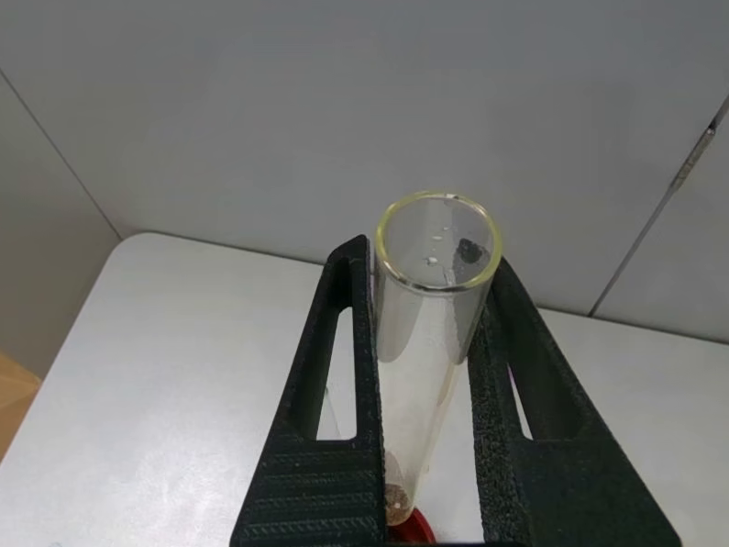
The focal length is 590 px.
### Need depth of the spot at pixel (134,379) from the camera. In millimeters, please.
The spot at pixel (134,379) sits about 443 millimeters away.

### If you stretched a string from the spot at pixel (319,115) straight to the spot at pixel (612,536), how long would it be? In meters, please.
Roughly 0.298 meters in a straight line.

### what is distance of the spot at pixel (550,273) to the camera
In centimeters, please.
41.9 centimeters, roughly.

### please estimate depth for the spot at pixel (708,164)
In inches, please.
Depth: 11.7 inches.

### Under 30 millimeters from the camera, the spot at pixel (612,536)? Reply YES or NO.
NO

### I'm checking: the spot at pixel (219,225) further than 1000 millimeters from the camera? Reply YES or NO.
NO

